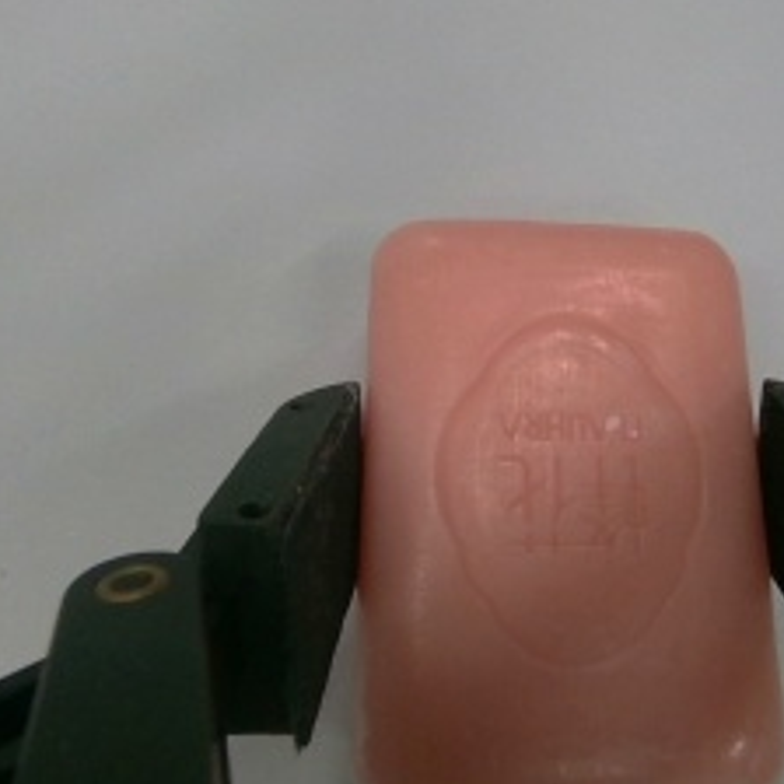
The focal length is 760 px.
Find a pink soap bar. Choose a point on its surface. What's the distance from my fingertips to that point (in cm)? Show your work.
Where the fingertips would meet: at (544, 446), depth ≈ 11.4 cm
Pink soap bar: at (568, 666), depth ≈ 8.0 cm
Ahead = object depth - fingertip depth = 8.0 - 11.4 = -3.4 cm
Right of the fingertips ≈ 0.0 cm
Down from the fingertips ≈ 2.1 cm
Straight-line distance = √(ahead² + right² + down²) = √((-3.4)² + 0.0² + 2.1²) = 4.0 cm
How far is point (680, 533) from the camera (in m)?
0.084
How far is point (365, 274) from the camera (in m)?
0.133
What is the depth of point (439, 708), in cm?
7.9
